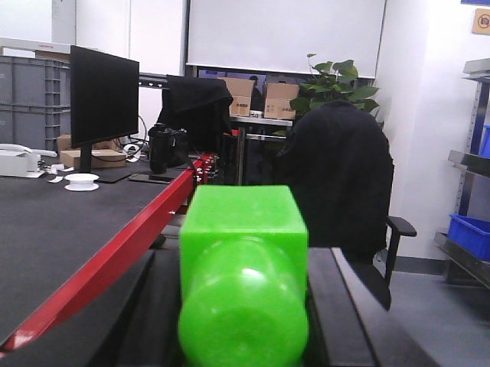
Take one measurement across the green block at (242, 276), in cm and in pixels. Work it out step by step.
True span ≈ 2.8 cm
Edge pixels: (181, 276), (307, 276)
Span in pixels = 307 − 181 = 126 px
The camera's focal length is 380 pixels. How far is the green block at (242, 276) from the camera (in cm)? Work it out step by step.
Depth = focal length × true span / span in pixels = 380 × 2.8 / 126 = 8.4 cm
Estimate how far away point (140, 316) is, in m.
0.083
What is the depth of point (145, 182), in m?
1.423
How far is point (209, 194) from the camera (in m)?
0.107
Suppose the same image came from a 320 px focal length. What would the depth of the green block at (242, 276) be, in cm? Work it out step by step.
Depth = focal length × true span / span in pixels = 320 × 2.8 / 126 = 7.1 cm
